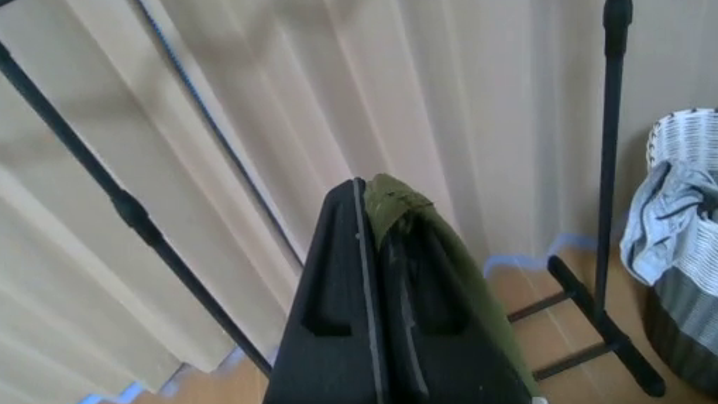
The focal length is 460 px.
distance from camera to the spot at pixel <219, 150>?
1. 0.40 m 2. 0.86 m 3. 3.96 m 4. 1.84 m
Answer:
2
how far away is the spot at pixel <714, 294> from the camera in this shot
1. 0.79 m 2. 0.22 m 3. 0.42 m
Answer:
1
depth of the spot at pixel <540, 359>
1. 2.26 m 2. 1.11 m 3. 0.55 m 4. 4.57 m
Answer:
2
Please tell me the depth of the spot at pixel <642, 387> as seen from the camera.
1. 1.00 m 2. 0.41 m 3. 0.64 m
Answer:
1
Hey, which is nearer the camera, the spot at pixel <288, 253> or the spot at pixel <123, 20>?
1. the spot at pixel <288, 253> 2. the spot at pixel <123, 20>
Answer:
2
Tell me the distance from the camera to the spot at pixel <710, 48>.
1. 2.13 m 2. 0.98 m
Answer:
2
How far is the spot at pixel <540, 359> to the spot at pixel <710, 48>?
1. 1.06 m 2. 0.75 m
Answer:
2
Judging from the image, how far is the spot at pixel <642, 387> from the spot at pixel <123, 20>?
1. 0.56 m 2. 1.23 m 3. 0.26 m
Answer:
2
